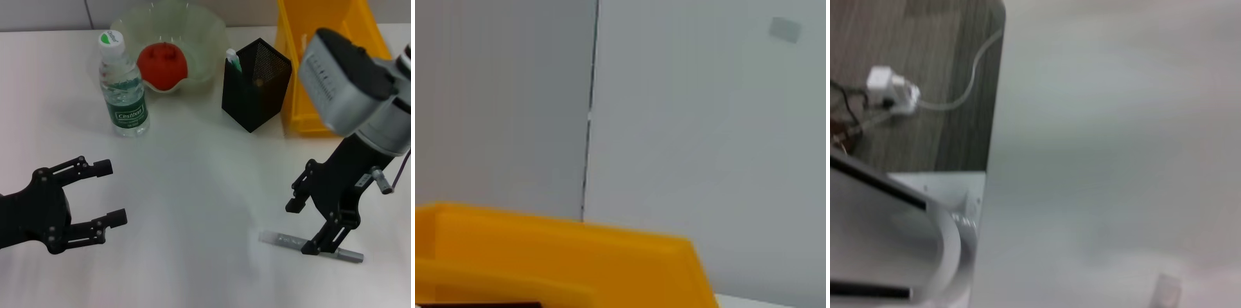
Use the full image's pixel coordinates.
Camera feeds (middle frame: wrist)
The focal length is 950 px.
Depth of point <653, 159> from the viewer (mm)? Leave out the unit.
972
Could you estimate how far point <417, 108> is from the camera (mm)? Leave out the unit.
738
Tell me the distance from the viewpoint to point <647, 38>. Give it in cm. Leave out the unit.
96.2
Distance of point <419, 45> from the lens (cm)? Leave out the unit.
73.1
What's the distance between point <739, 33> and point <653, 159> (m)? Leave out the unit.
0.157
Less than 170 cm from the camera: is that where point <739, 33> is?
yes
